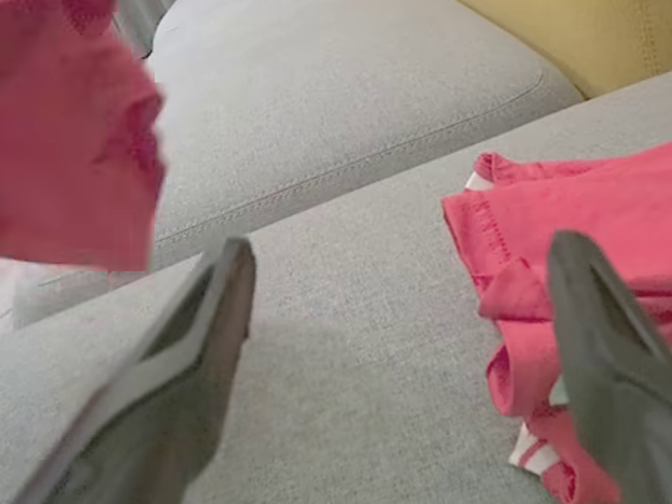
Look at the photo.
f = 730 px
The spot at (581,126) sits 16.9 inches from the camera.
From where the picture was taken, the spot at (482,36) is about 28.9 inches away.
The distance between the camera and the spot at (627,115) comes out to 16.5 inches.
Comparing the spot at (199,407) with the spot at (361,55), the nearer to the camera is the spot at (199,407).
